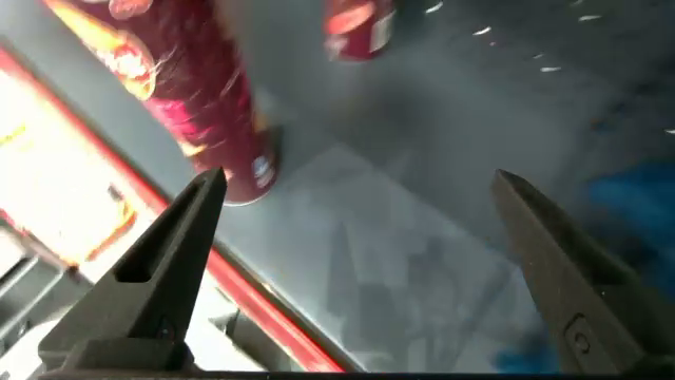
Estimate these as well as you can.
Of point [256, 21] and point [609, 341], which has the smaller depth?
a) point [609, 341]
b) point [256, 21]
a
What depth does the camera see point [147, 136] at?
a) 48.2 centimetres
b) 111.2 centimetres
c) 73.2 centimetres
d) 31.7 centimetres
d
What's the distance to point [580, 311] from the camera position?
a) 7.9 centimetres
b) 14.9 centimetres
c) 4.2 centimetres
a
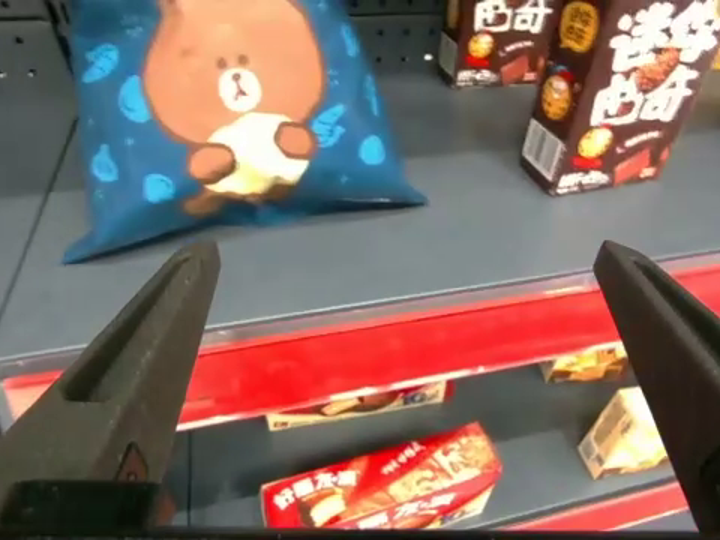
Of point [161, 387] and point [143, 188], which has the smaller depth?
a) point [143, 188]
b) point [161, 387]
b
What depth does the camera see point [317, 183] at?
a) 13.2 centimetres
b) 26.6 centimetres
b
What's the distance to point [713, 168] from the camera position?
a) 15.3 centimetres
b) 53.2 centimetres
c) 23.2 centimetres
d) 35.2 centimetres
d
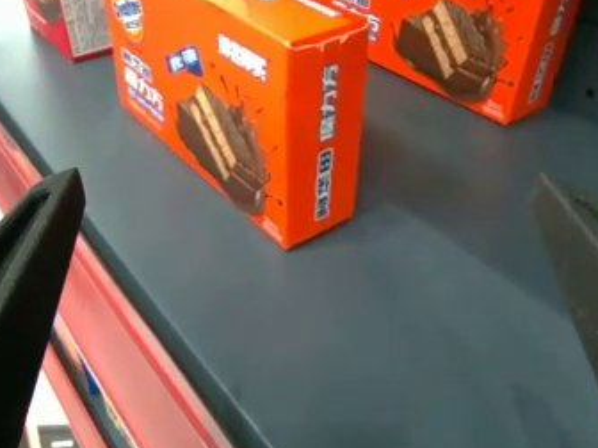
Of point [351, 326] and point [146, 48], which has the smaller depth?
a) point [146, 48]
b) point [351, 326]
b
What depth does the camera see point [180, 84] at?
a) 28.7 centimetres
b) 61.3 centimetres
a
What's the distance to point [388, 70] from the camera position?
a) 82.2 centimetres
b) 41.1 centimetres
b
